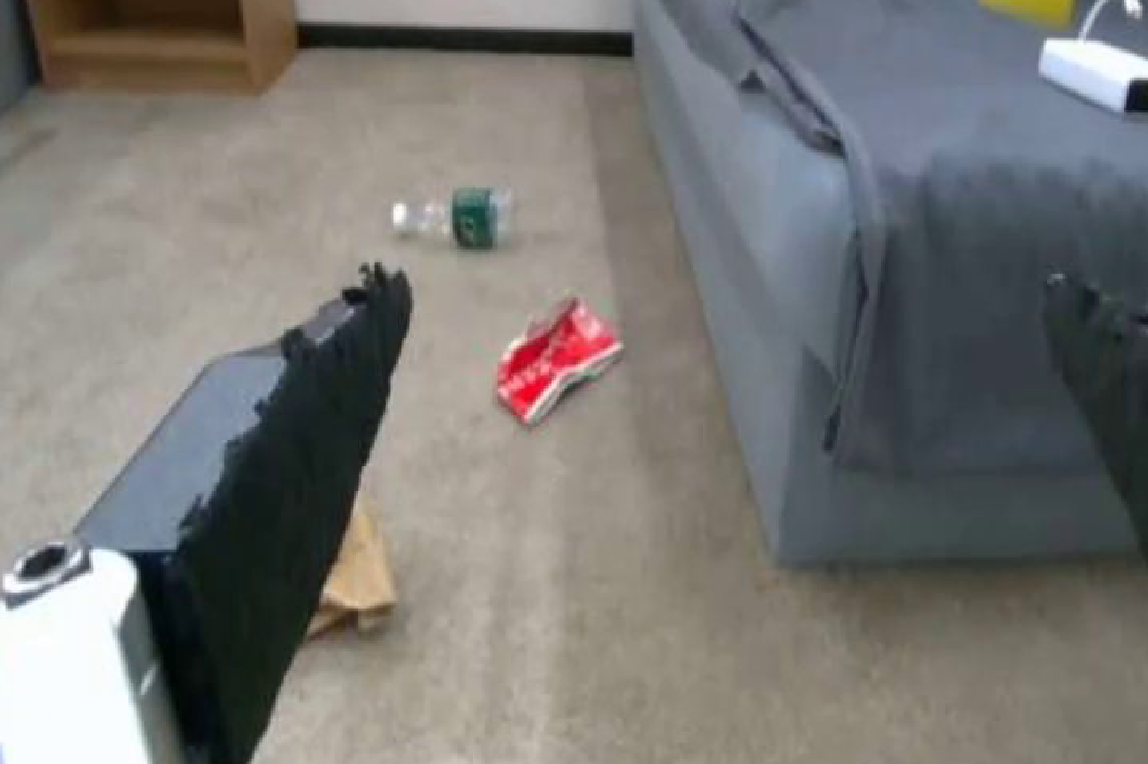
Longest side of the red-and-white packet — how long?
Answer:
It's 15.5 cm long.
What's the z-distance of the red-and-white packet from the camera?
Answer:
That's 92.7 cm.
